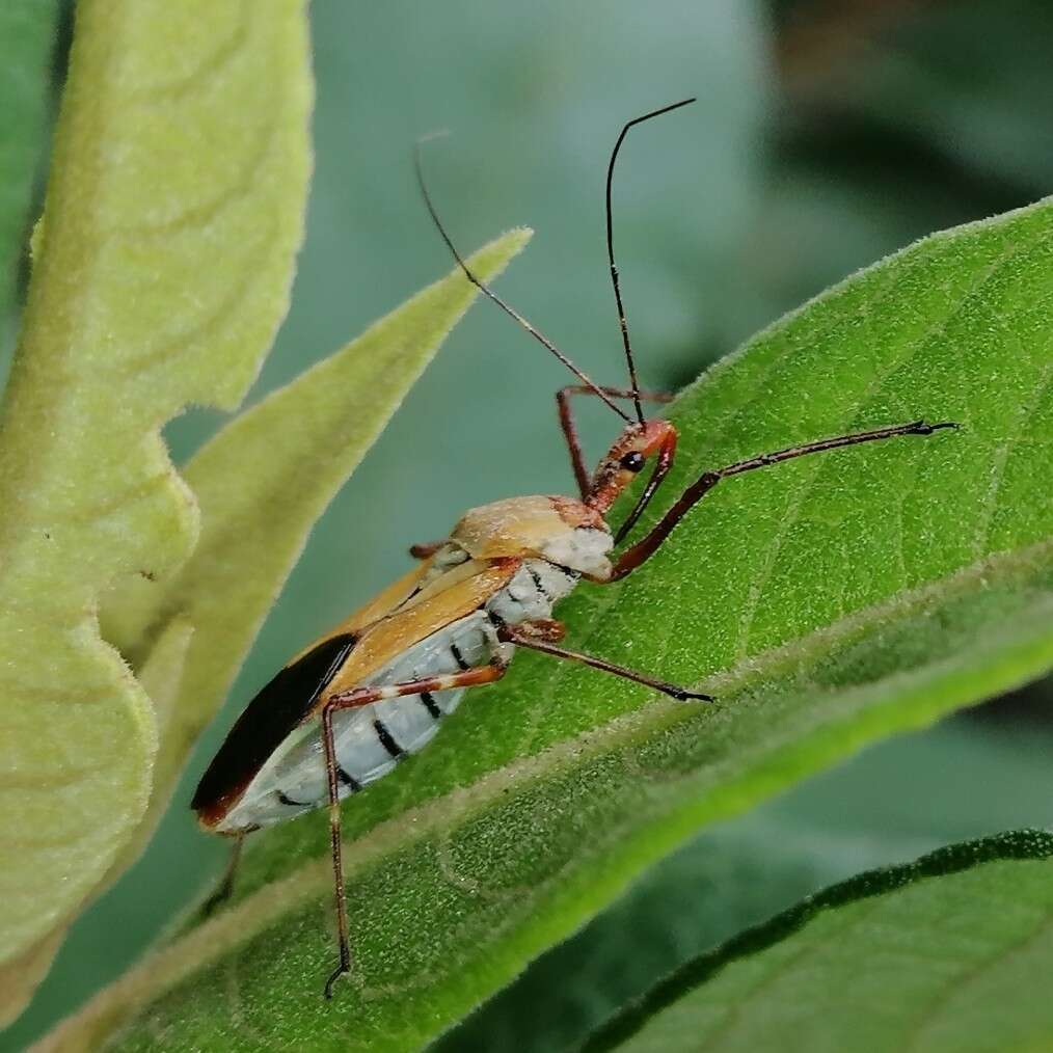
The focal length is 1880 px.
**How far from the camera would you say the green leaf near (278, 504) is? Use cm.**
about 4.8 cm

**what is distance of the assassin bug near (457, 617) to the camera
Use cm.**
about 6.3 cm

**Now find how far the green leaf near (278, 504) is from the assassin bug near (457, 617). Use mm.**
about 16 mm

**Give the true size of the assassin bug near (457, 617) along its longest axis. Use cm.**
about 2.9 cm

